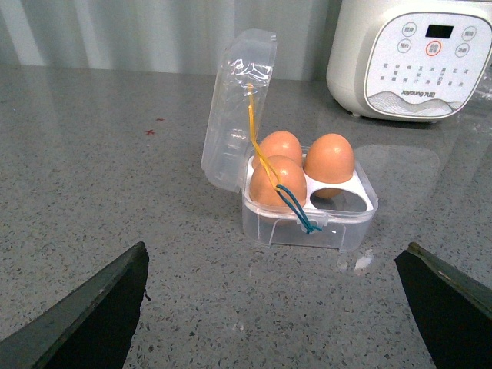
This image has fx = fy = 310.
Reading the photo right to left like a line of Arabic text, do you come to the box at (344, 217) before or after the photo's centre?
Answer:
before
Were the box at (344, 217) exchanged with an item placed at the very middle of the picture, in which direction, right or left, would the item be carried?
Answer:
right
